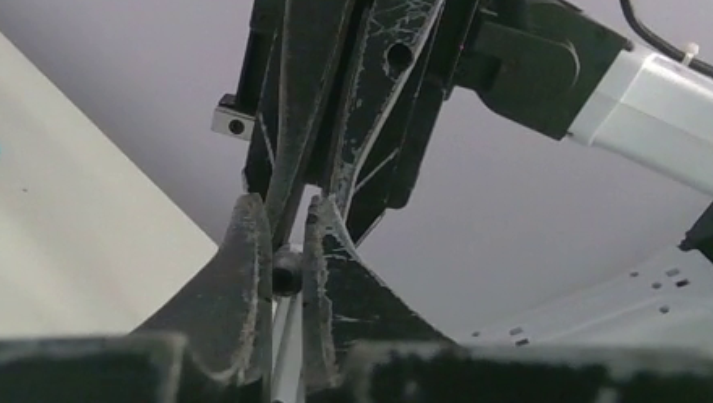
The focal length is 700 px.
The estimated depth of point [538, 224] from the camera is 771 mm.
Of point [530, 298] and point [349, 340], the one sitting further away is point [530, 298].
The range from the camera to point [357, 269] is 106 mm.
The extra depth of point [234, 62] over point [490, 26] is 417 mm.
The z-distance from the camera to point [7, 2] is 682 mm.
